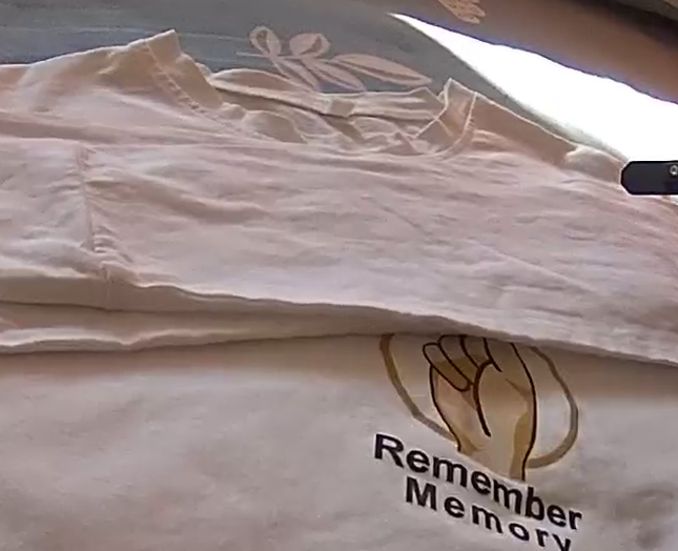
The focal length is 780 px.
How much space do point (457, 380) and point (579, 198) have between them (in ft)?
0.593

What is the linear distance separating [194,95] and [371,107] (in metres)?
0.101

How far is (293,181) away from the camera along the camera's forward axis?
1.098 ft

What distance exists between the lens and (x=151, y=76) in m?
0.370

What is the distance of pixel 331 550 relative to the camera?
199 millimetres

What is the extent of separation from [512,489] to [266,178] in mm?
164

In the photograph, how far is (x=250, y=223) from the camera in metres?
0.301

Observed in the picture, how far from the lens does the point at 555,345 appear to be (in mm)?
302

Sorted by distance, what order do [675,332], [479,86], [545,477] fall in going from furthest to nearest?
[479,86], [675,332], [545,477]

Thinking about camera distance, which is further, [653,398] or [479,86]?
[479,86]

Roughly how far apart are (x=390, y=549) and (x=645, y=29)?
918 millimetres

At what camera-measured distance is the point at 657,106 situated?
0.671 meters

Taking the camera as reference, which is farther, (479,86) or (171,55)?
(479,86)

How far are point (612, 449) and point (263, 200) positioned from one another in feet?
0.543

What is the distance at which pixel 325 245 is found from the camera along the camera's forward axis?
12.03 inches

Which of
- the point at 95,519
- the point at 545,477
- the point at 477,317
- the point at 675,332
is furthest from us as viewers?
the point at 675,332

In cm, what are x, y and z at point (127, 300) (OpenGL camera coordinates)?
(-6.6, -0.7, -24.1)

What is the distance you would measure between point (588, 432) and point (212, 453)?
142 mm

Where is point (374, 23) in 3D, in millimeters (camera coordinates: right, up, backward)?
(27, 181, -542)

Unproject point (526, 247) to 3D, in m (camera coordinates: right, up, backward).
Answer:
(0.086, 0.015, -0.356)

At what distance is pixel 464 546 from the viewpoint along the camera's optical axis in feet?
0.697

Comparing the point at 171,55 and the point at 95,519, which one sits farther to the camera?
the point at 171,55

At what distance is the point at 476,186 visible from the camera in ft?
1.273
